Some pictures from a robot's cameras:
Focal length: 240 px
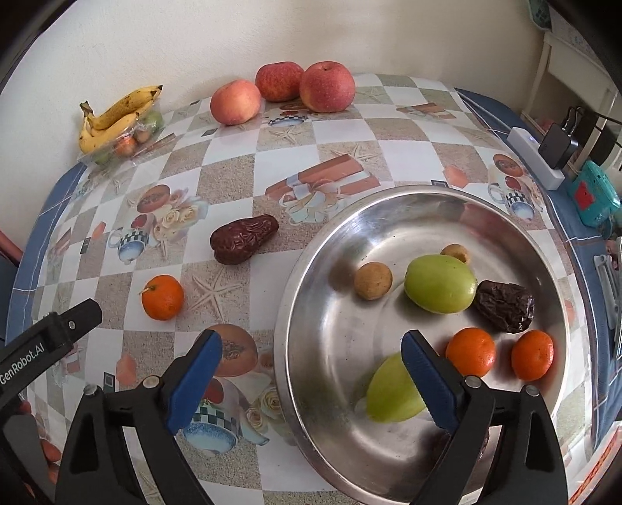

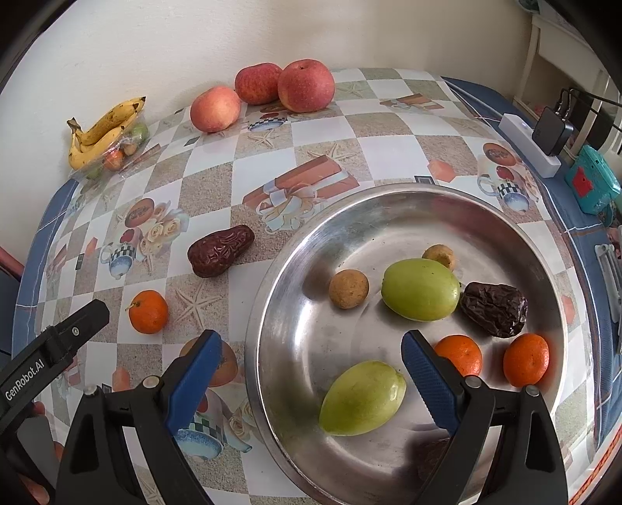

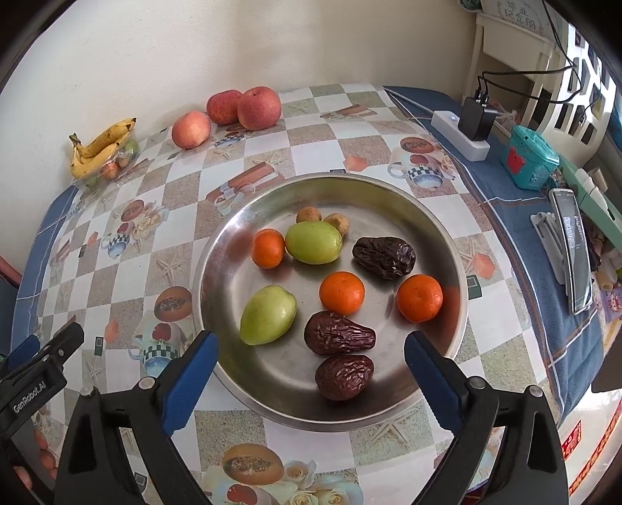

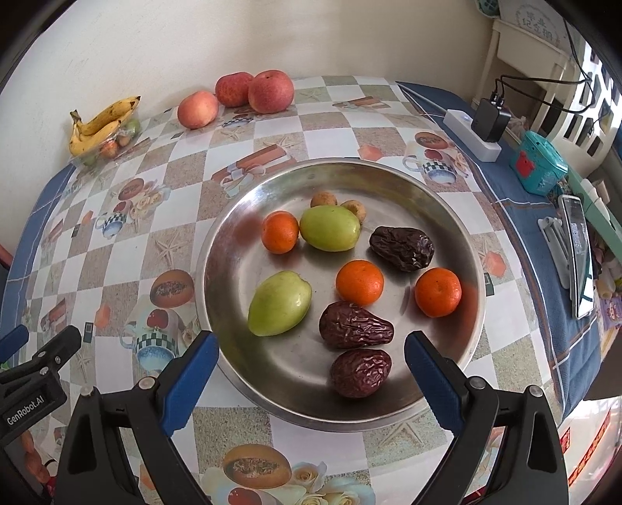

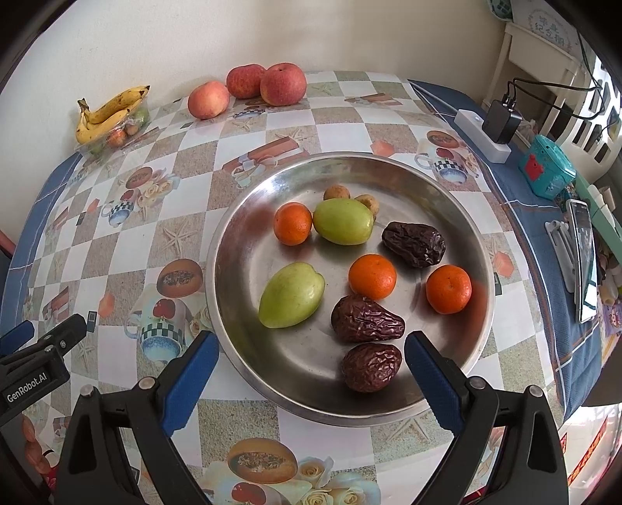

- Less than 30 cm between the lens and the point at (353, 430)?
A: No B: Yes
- B: Yes
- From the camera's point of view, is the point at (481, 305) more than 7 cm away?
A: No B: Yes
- B: Yes
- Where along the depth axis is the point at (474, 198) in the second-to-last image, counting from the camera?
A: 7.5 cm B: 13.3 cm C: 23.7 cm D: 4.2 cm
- C: 23.7 cm
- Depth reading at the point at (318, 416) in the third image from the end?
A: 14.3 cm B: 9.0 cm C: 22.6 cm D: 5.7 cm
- A: 14.3 cm
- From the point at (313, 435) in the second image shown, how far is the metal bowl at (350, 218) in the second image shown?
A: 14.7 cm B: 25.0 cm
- A: 14.7 cm
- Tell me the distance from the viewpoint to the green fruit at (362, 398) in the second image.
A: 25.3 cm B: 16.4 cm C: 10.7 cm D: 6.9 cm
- C: 10.7 cm
